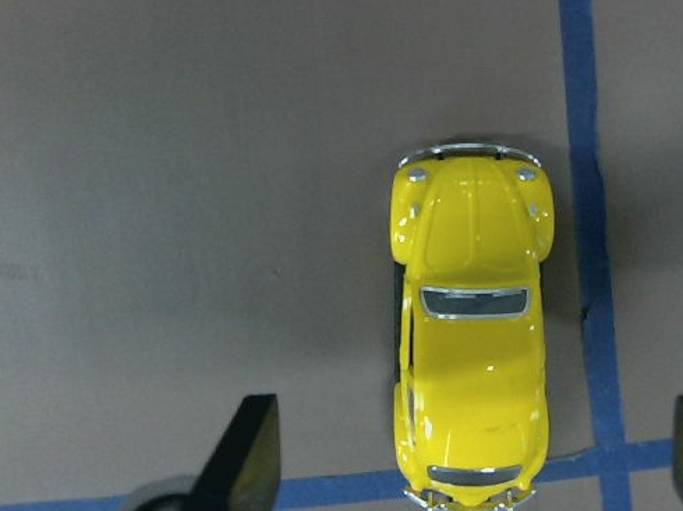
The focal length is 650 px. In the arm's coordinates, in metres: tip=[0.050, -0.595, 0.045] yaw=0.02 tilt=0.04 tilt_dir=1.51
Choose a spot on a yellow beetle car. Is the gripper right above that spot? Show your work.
Yellow beetle car: at (471, 208)
Going straight down, the gripper lands at: (467, 385)
Gap right in the image: about 0.002 m
Gap up in the image: about 0.048 m
Image right, in the arm's axes = (cos(yaw), sin(yaw)) = (cos(0.02), sin(0.02)) = (1.000, 0.020)
Image up, in the arm's axes = (-sin(yaw), cos(yaw)) = (-0.020, 1.000)
Move = gap right * image right + gap up * image up = 0.002 * (1.000, 0.020) + 0.048 * (-0.020, 1.000) = (0.001, 0.048) m
Goal = tip + move = (0.050, -0.595) + (0.001, 0.048) = (0.051, -0.547) m
Distance to move = sqrt(0.001^2 + 0.048^2) = 0.048 m
Lined up (within 0.02 m)? 0.048 >= 0.02, so no
